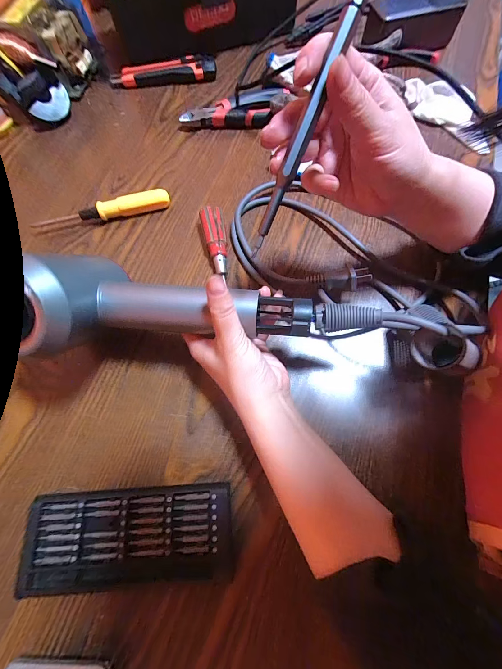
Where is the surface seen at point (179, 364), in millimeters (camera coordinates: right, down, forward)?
(-70, 29, 275)

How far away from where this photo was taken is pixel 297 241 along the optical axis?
0.325m

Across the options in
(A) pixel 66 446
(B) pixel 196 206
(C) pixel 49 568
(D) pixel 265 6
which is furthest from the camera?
(D) pixel 265 6

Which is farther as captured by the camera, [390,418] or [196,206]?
[196,206]

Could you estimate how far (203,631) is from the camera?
0.205 meters

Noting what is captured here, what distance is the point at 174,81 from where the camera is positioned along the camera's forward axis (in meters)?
0.429

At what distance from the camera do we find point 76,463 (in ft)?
0.807

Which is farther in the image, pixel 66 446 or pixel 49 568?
pixel 66 446

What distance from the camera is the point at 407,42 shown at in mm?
388

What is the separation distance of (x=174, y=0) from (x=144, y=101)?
0.125 meters

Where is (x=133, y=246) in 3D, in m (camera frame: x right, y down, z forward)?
(-0.136, -0.102, 0.328)

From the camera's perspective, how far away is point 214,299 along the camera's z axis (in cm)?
19.3

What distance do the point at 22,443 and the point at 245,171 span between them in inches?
15.14

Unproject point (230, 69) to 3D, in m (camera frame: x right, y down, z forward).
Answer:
(-0.032, -0.409, 0.434)

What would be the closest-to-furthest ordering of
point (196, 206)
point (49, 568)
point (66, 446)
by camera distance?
point (49, 568) → point (66, 446) → point (196, 206)

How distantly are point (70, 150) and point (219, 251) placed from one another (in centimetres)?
28.3

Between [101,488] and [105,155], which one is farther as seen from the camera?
[105,155]

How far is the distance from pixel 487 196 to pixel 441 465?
22.3cm

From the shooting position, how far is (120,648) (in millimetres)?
200

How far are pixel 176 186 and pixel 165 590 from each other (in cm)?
40.8

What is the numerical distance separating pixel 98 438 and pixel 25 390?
90mm

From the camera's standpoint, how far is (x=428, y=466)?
0.242m

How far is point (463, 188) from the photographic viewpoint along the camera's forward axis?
0.689ft
